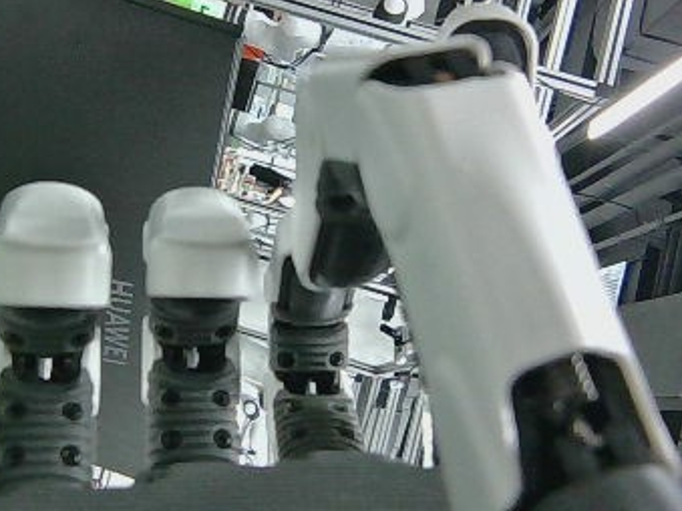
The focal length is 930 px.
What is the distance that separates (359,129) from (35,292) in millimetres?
84

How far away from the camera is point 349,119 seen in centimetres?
12.6

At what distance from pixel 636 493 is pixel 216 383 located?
0.12m

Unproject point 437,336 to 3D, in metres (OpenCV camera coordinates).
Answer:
(0.010, 0.009, 0.105)

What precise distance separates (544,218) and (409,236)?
15 millimetres

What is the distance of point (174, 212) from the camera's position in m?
0.19

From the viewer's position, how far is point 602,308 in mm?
103

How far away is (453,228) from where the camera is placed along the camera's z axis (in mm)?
107

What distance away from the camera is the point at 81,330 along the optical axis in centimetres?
18.8

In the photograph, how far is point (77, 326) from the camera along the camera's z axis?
0.19 metres

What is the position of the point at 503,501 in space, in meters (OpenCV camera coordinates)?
(0.016, 0.024, 0.095)

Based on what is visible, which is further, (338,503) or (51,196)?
(51,196)

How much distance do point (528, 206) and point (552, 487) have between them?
0.03m

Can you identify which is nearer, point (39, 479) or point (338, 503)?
point (338, 503)

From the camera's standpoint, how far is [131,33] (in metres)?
0.47

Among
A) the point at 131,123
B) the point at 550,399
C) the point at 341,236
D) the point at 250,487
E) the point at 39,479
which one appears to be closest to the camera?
the point at 550,399

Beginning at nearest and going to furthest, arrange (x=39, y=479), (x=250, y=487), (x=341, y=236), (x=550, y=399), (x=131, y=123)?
(x=550, y=399), (x=250, y=487), (x=341, y=236), (x=39, y=479), (x=131, y=123)

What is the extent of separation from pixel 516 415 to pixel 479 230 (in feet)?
0.07

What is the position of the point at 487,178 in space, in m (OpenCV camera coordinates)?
(0.017, -0.009, 0.109)

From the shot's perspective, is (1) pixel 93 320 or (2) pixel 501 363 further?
(1) pixel 93 320

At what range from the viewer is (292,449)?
19.4cm

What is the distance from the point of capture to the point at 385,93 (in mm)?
118
